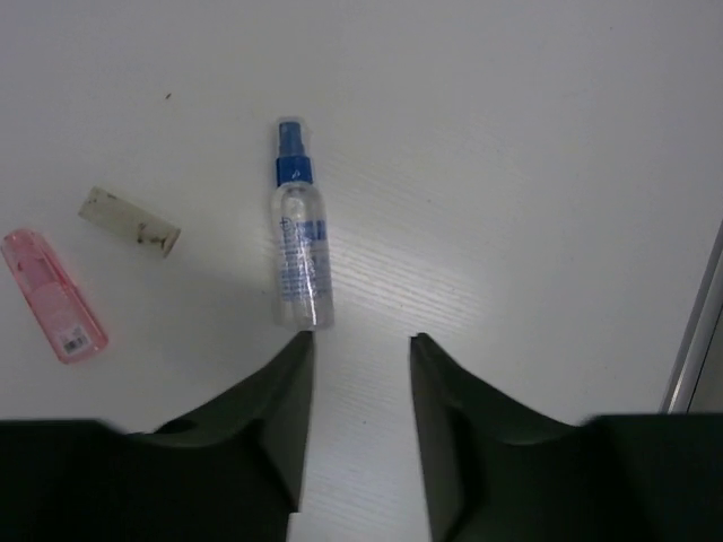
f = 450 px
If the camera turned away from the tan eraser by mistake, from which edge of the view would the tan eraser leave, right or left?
left

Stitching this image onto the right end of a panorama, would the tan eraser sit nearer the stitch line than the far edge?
yes

